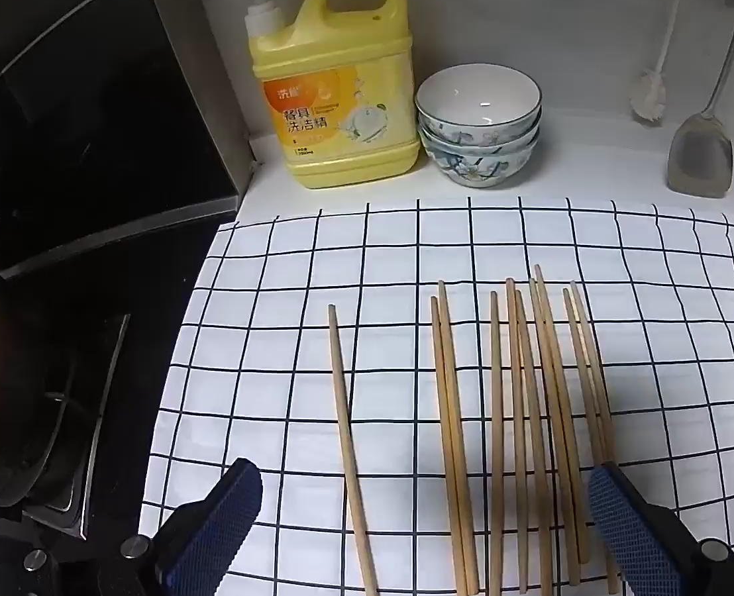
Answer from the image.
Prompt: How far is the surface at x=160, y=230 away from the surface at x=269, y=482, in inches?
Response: 13.8 in

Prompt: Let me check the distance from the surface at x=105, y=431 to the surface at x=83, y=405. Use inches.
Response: 1.8 in

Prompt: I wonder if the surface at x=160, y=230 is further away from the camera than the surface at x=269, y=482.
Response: Yes

